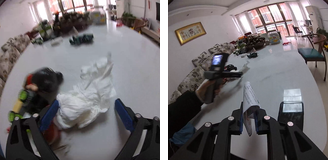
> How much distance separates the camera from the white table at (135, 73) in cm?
14.6 cm
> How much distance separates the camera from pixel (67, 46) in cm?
29.2 cm
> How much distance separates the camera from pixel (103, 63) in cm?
13.1 cm
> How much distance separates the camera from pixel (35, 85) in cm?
12.4 cm
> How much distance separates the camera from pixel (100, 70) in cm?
12.7 cm
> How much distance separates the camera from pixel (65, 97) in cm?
11.0 cm
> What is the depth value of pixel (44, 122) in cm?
6.9 cm
